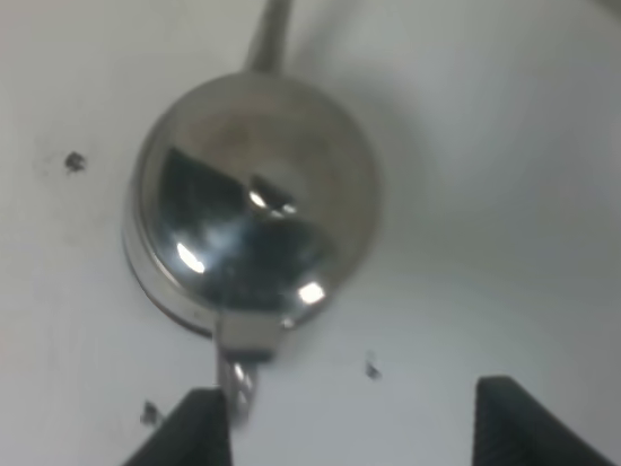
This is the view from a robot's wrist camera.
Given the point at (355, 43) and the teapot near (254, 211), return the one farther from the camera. The point at (355, 43)
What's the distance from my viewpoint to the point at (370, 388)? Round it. 30 cm
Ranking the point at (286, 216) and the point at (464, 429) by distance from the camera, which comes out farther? The point at (464, 429)
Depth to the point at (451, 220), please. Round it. 31 cm
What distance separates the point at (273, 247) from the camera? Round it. 20 cm
